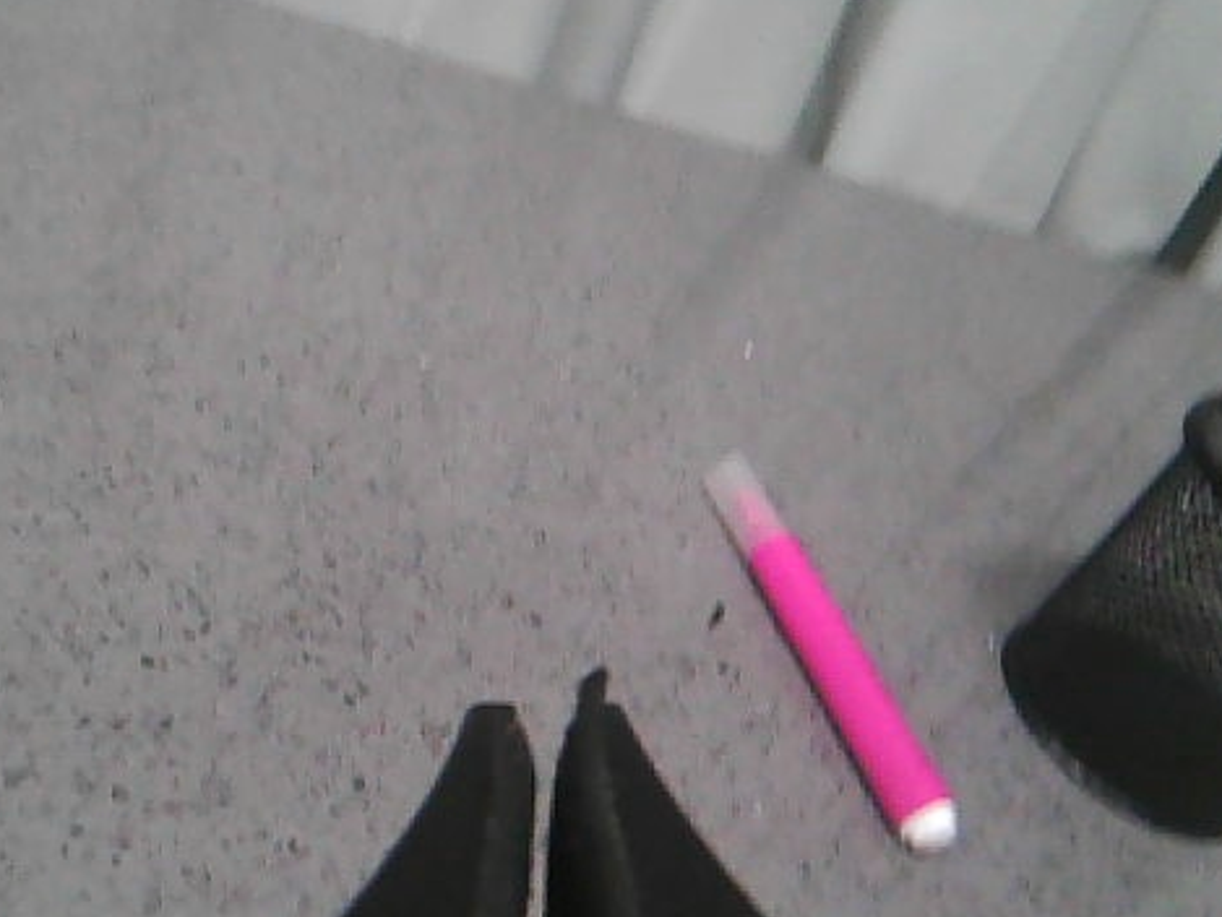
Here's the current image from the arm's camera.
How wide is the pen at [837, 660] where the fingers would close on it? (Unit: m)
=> 0.017 m
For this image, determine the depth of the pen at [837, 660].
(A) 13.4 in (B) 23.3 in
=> A
